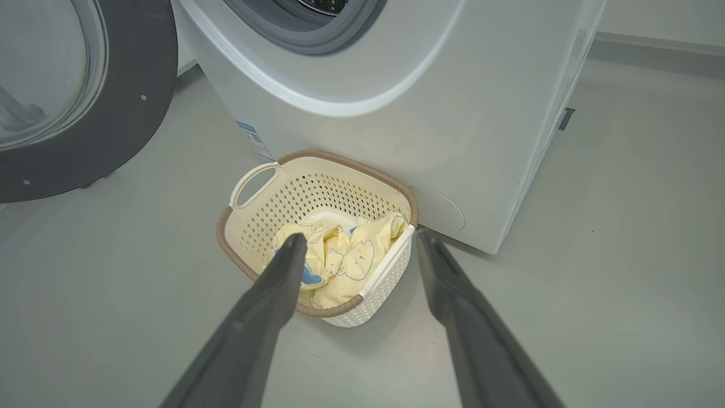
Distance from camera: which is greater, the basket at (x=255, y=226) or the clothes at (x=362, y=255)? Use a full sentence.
As for the basket at (x=255, y=226) and the clothes at (x=362, y=255), the farther away is the basket.
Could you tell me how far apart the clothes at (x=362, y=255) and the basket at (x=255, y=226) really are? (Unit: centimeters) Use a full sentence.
The Euclidean distance from the clothes at (x=362, y=255) to the basket at (x=255, y=226) measures 20.4 centimeters.
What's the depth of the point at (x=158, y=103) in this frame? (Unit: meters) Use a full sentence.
Seen from the camera, the point at (x=158, y=103) lies at a depth of 0.439 meters.
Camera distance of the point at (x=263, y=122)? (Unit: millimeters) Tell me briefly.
The point at (x=263, y=122) sits 553 millimeters from the camera.
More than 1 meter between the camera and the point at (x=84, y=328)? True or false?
false
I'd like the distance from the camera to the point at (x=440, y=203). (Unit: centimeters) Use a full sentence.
The estimated depth of the point at (x=440, y=203) from the camera is 40.9 centimeters.
